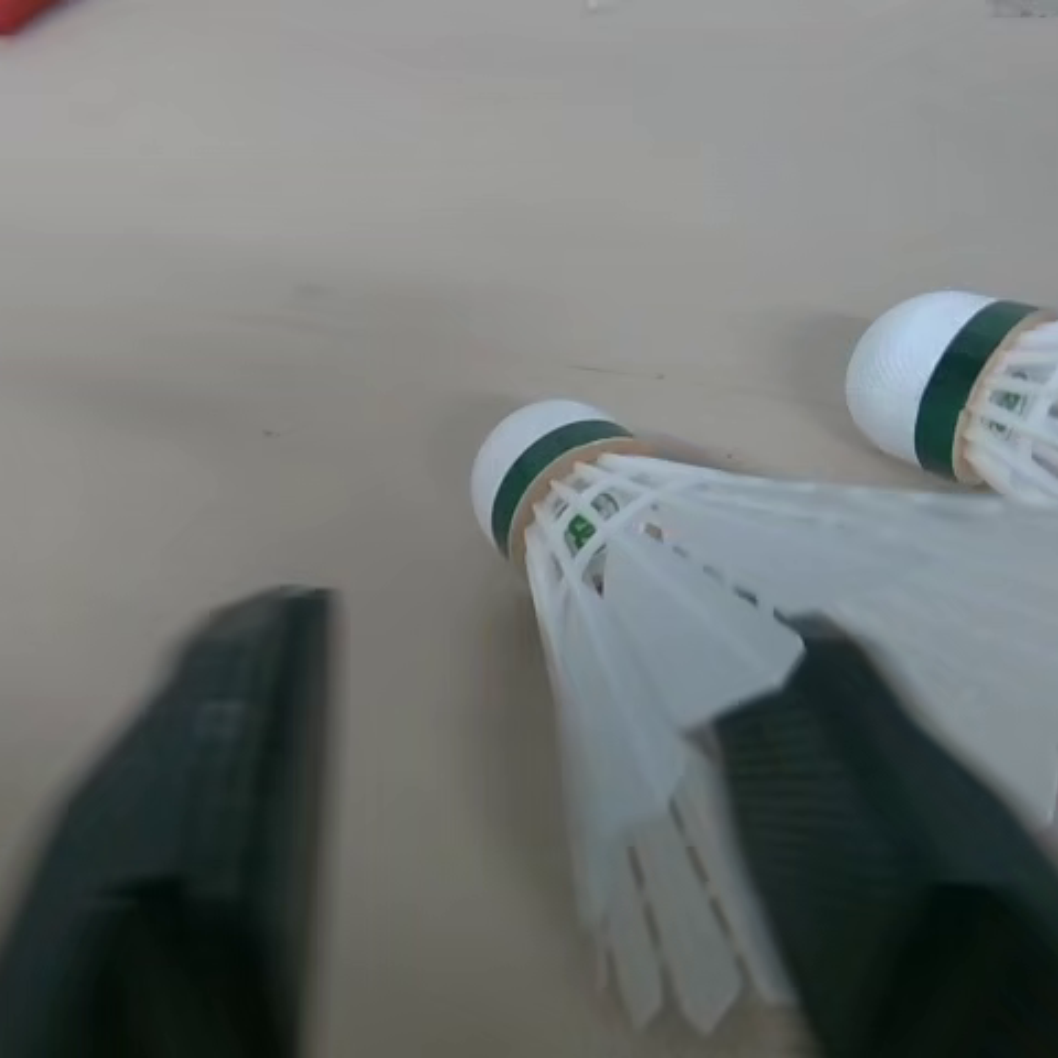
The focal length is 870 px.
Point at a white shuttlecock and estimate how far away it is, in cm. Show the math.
Location: (1001, 395)
Edge pixels: (979, 484), (1009, 304)
Span in the image = √((1009 - 979)² + (484 - 304)²) = 182 px
Actual span ≈ 2.7 cm
Depth = focal length · actual span / span in the image = 870 · 2.7 / 182 = 12.9 cm
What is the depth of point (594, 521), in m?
0.116
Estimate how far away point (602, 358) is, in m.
0.159
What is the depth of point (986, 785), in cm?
6.8
